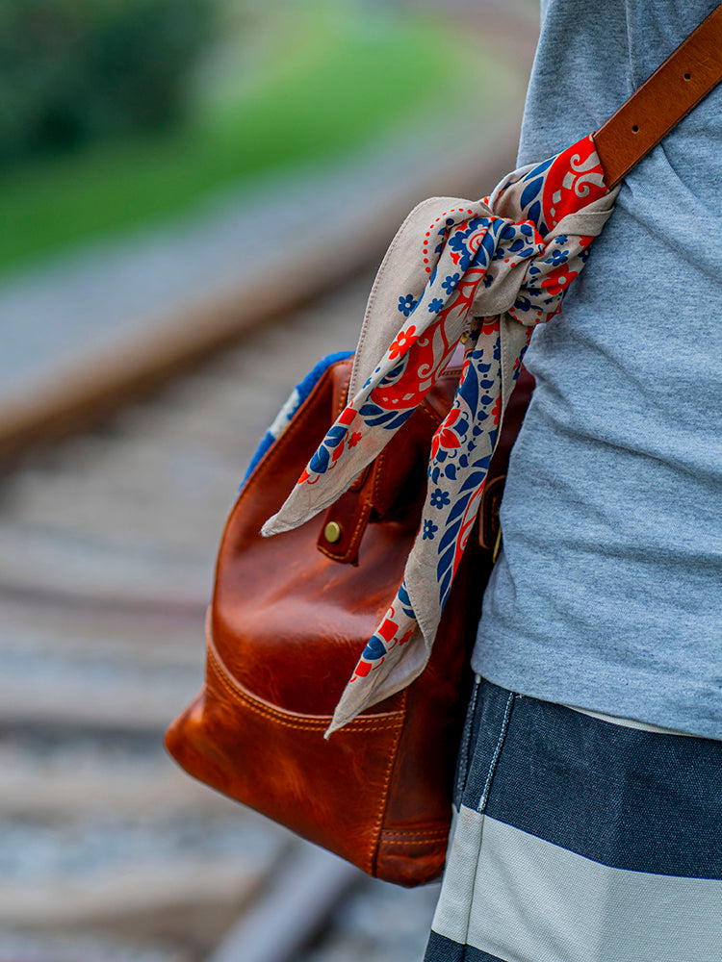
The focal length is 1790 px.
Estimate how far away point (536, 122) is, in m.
0.916
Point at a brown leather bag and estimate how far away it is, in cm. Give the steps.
Position in the image: (320, 645)
Endpoints: (331, 848), (347, 364)
Size in pixels = √((347 - 331)² + (848 - 364)²) = 484 px
Physical size ≈ 26.2 cm
Distance from the camera = focal length · physical size / size in pixels = 1790 · 26.2 / 484 = 96.9 cm
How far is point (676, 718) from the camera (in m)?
0.842
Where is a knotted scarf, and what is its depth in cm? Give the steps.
Position in the image: (416, 347)
Endpoints: (329, 732), (589, 136)
Size in pixels = √((589 - 329)² + (732 - 136)²) = 650 px
Physical size ≈ 32.4 cm
Distance from the camera = focal length · physical size / size in pixels = 1790 · 32.4 / 650 = 89.2 cm
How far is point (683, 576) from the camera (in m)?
0.852
